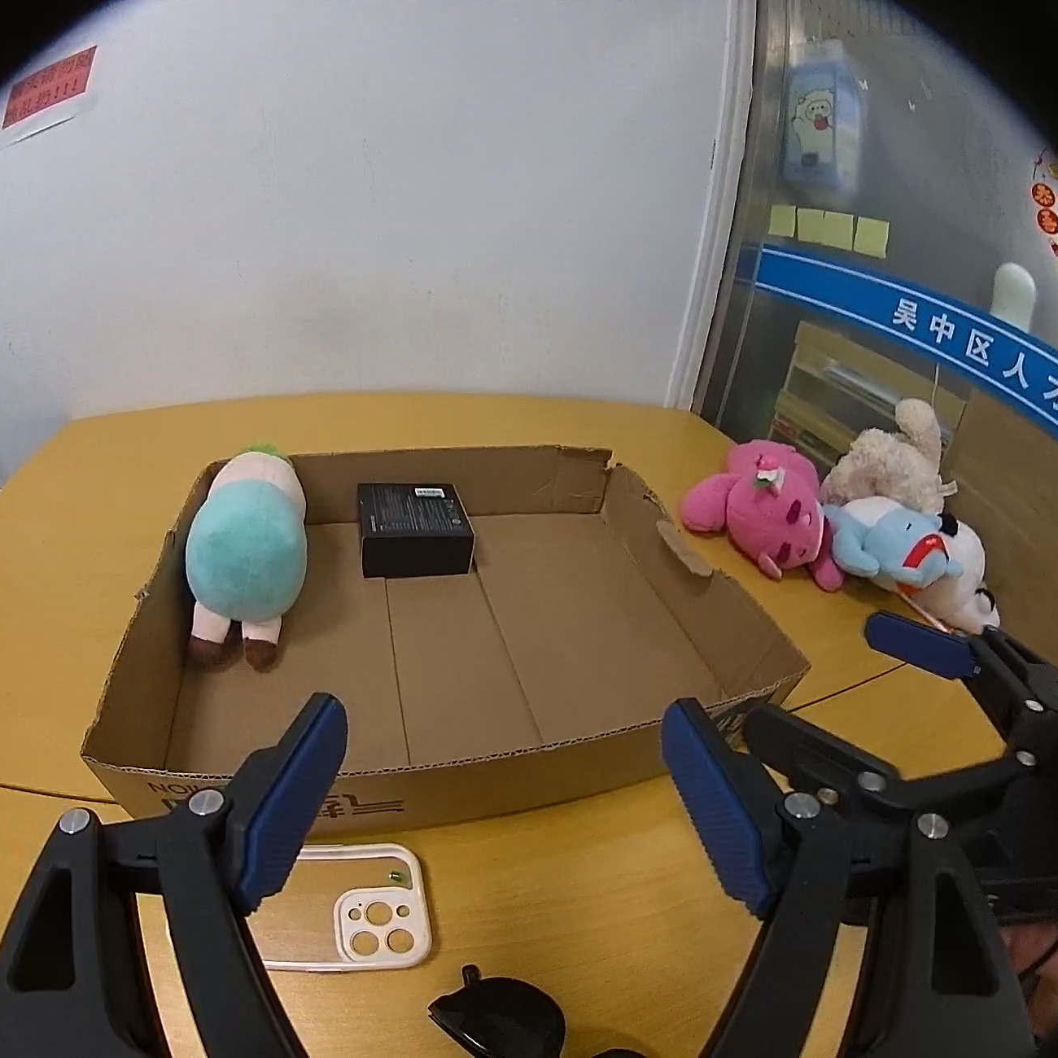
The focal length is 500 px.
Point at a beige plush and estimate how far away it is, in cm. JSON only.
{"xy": [891, 456], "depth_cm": 49.2}
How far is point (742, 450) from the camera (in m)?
0.688
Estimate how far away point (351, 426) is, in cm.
72.5
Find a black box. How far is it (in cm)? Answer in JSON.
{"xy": [414, 526], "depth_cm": 42.9}
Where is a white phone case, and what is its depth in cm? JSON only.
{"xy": [370, 919], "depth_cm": 21.1}
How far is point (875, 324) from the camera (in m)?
0.616
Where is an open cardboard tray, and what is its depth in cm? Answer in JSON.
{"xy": [694, 562], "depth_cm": 40.2}
